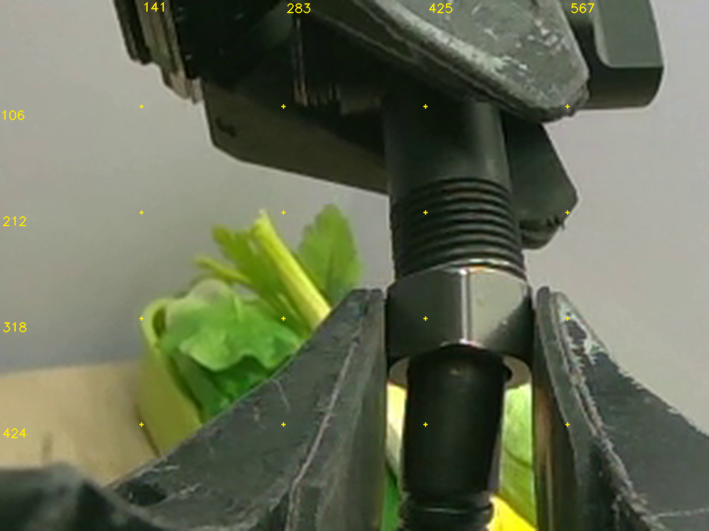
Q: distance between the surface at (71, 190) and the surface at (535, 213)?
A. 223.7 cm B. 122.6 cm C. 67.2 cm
C

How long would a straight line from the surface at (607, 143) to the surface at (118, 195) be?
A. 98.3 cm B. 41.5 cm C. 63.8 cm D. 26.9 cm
B

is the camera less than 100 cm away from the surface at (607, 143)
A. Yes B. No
A

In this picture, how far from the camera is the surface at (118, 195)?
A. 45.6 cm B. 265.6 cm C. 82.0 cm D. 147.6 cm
C

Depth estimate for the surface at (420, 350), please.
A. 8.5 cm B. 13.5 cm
B

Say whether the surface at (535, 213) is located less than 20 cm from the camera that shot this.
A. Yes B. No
A

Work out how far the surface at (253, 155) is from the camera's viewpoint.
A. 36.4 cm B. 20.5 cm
B

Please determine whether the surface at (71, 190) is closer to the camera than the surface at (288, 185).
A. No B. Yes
B

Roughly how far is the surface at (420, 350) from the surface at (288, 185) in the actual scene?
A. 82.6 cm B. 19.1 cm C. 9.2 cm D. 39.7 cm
A

